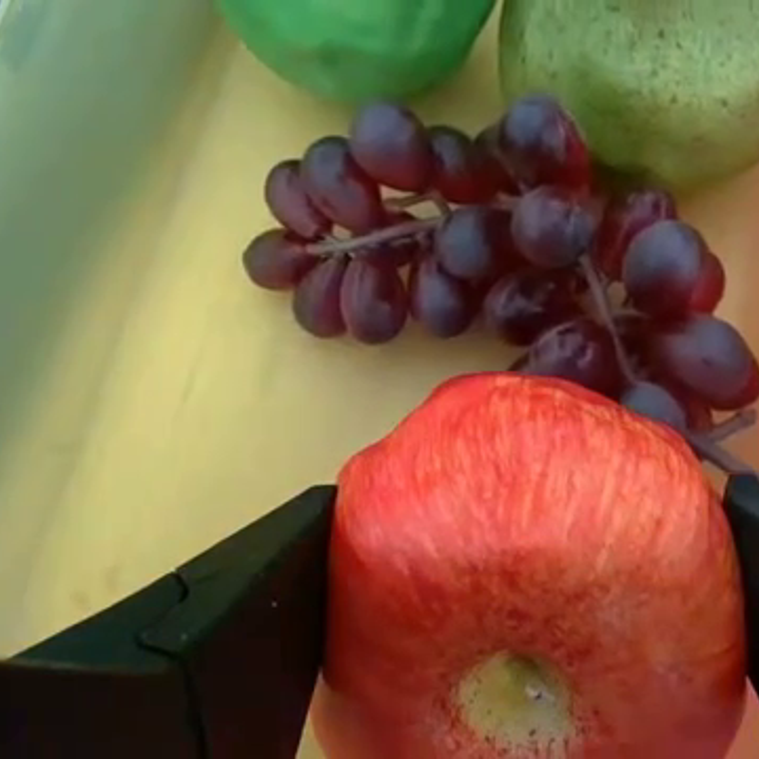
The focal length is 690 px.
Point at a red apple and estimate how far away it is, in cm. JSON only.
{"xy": [536, 601], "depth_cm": 8.0}
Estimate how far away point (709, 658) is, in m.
0.081
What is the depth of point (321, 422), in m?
0.161
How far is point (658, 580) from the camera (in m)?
0.080
